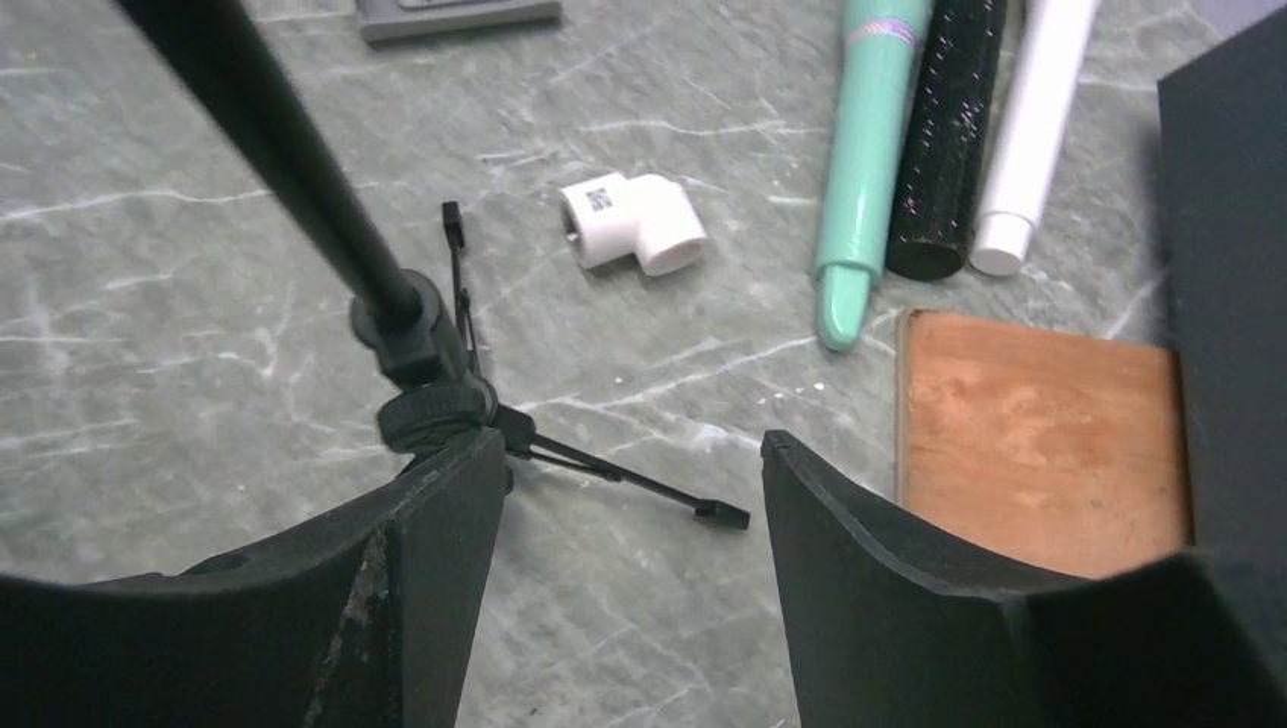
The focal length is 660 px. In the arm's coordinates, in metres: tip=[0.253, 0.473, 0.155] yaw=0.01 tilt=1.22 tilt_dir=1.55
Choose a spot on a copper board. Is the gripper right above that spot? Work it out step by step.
Copper board: pixel (1040, 440)
Spot straight below the gripper: (611, 517)
Error right in the image: about 0.198 m
Error up in the image: about 0.037 m
Image right, in the arm's axes = (cos(yaw), sin(yaw)) = (cos(0.01), sin(0.01)) = (1.000, 0.010)
Image up, in the arm's axes = (-sin(yaw), cos(yaw)) = (-0.010, 1.000)
Move = error right * image right + error up * image up = 0.198 * (1.000, 0.010) + 0.037 * (-0.010, 1.000) = (0.198, 0.039) m
Goal = tip + move = (0.253, 0.473) + (0.198, 0.039) = (0.451, 0.512) m
Distance to move = sqrt(0.198^2 + 0.039^2) = 0.202 m
Lined up (within 0.02 m)? 0.202 >= 0.02, so no
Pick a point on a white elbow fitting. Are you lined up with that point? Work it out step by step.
White elbow fitting: pixel (635, 222)
Spot straight below the gripper: (611, 517)
Error right in the image: about 0.006 m
Error up in the image: about 0.123 m
Image right, in the arm's axes = (cos(yaw), sin(yaw)) = (cos(0.01), sin(0.01)) = (1.000, 0.010)
Image up, in the arm's axes = (-sin(yaw), cos(yaw)) = (-0.010, 1.000)
Move = error right * image right + error up * image up = 0.006 * (1.000, 0.010) + 0.123 * (-0.010, 1.000) = (0.005, 0.123) m
Goal = tip + move = (0.253, 0.473) + (0.005, 0.123) = (0.258, 0.596) m
Distance to move = sqrt(0.005^2 + 0.123^2) = 0.123 m
Lined up (within 0.02 m)? 0.123 >= 0.02, so no
